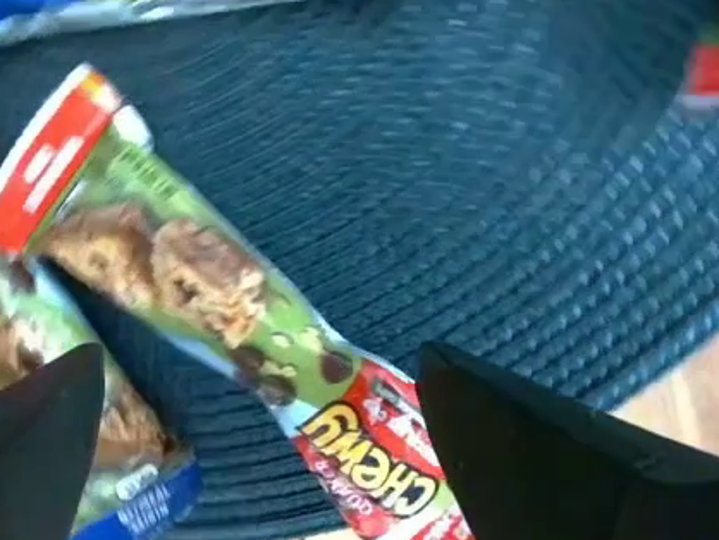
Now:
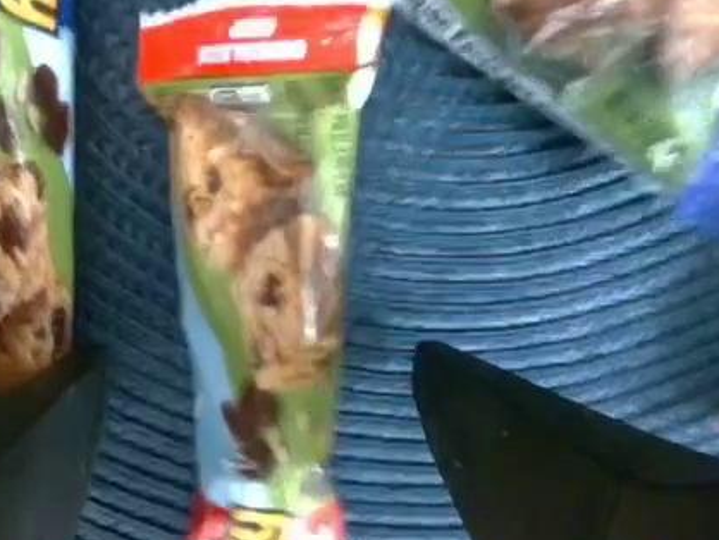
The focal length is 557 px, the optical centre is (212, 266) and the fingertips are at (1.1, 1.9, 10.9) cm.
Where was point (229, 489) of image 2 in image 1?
[290, 419]
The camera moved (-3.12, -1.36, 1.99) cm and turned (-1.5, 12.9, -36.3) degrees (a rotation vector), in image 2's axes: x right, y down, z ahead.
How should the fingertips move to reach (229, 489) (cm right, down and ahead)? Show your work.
Match in image 1: (290, 419)
Lens distortion: small
With the camera's turn undone = (290, 419) rotated by (1.5, -12.9, 36.3) degrees = (70, 384)
Shift in x = 70 - 229 = -159 px
Pixels from centre = 70 - 212 = -142 px
Depth = (focal length × move right - pixels from centre × move ahead) / shift = (557 × (-3.12) - (-142) × 1.99) / (-159) = (-1737.84 - (-282.58)) / (-159) = -1455.26 / (-159) = 9.2 cm
Right of the camera = (x - centre x) × depth / focal length = (229 - 212) × 9.2 / 557 = 0.3 cm
Down from the camera = (y - centre y) × depth / focal length = (489 - 266) × 9.2 / 557 = 3.7 cm
Offset = (right, down, depth) - fingertips = (0.3, 3.7, 9.2) - (1.1, 1.9, 10.9) = (-0.8, 1.8, -1.7) cm
Between the fingers? maybe
